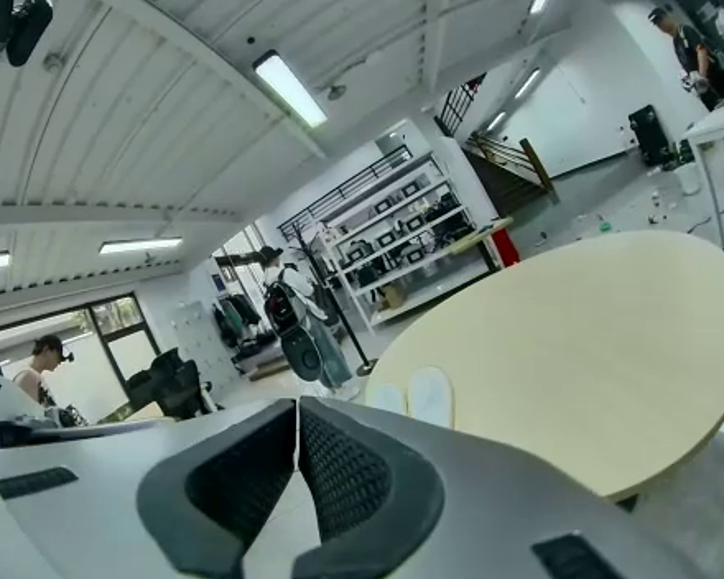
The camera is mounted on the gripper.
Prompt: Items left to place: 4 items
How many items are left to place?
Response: 4 items

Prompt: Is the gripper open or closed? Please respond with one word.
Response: Closed

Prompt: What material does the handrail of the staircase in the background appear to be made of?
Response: Brown wood

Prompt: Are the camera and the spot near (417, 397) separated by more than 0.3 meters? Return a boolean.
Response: True

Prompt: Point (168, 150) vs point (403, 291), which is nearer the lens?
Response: Pretty sure it's point (168, 150).

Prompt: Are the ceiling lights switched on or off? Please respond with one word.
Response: On

